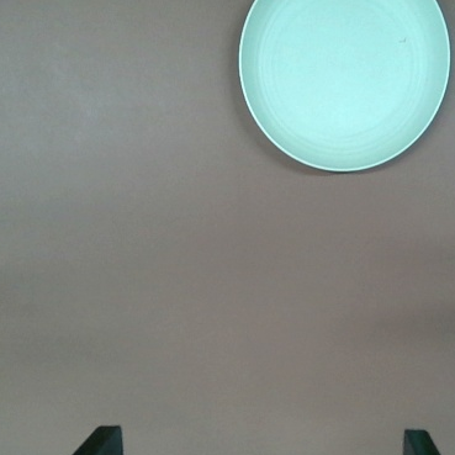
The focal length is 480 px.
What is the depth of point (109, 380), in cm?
62.2
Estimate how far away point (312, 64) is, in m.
0.528
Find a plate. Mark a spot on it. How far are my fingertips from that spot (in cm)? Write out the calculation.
Where the fingertips would meet: at (267, 439), depth: about 16.4 cm
Plate: at (343, 51), depth: about 52.5 cm
Ahead = object depth - fingertip depth = 52.5 - 16.4 = 36.1 cm
Right of the fingertips: about 6.0 cm
Down from the fingertips: about -29.7 cm
Straight-line distance = sqrt(ahead^2 + right^2 + down^2) = sqrt(36.1^2 + 6.0^2 + (-29.7)^2) = 47.1 cm
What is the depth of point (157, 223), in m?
0.573
